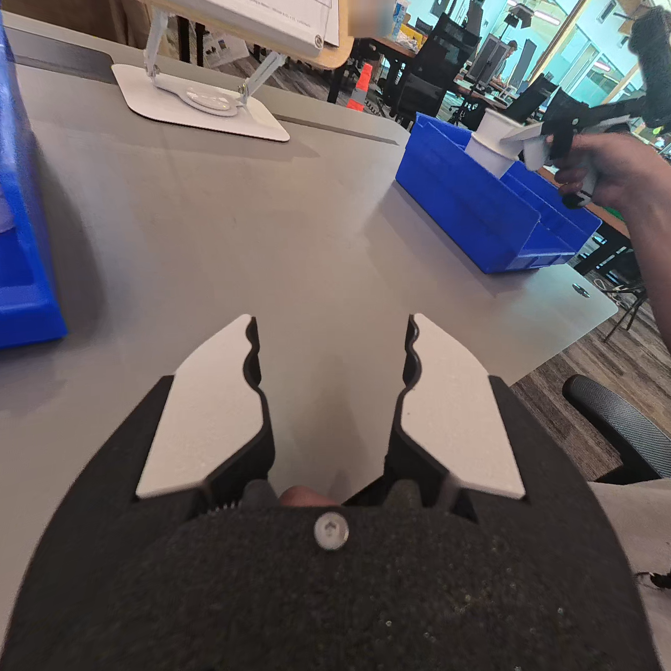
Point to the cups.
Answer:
[490,145]

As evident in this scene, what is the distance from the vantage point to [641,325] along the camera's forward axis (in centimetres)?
256.8

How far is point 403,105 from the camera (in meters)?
2.55

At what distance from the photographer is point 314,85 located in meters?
3.66

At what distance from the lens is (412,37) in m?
2.49

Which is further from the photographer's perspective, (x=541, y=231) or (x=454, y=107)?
(x=454, y=107)

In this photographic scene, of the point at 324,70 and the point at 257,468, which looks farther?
the point at 324,70

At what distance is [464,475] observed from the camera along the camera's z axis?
6.2cm

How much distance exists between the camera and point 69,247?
0.688 ft

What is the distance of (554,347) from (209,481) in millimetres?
437

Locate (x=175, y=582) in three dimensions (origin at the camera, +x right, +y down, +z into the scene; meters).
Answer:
(-0.025, 0.038, 0.043)

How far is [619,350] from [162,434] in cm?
297.3

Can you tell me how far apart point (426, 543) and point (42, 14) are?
74.54 inches

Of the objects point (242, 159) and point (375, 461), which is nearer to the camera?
point (375, 461)

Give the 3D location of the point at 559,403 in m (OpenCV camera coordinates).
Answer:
(1.188, 0.360, 1.492)

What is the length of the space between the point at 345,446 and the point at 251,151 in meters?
0.42

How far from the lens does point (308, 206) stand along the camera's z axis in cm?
36.6

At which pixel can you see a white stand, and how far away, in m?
[199,101], 0.414 m

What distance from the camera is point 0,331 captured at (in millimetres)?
131
